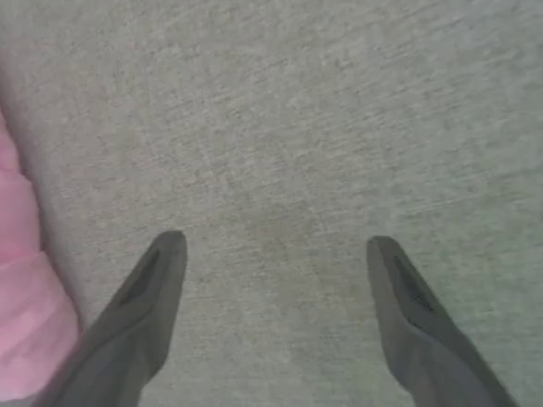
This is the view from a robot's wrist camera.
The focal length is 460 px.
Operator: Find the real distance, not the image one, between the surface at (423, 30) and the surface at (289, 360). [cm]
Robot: Looks like 9.3 centimeters.
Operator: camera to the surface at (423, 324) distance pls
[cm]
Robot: It's about 8.1 centimeters away.
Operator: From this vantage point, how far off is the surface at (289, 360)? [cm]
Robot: The depth is 13.2 centimeters.
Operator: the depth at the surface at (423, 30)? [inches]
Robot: 3.8 inches, roughly.
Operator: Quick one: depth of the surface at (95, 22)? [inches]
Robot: Estimated at 5.6 inches.
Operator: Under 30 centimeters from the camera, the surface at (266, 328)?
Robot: yes
